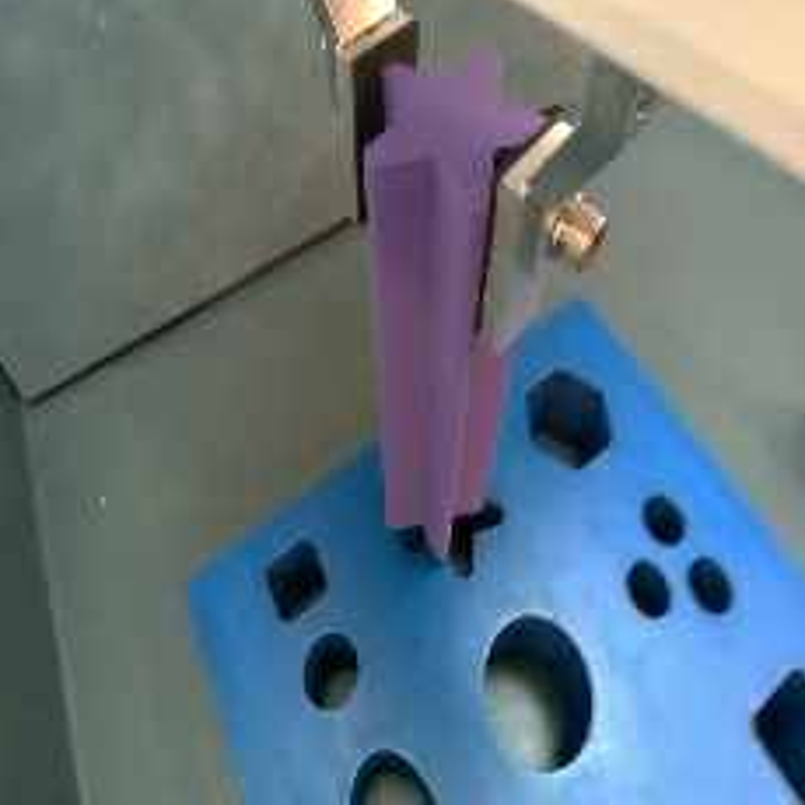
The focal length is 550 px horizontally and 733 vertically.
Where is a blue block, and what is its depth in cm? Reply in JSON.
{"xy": [687, 656], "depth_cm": 21.4}
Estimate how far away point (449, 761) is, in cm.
20.1
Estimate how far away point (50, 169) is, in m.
0.319
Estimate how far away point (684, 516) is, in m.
0.239
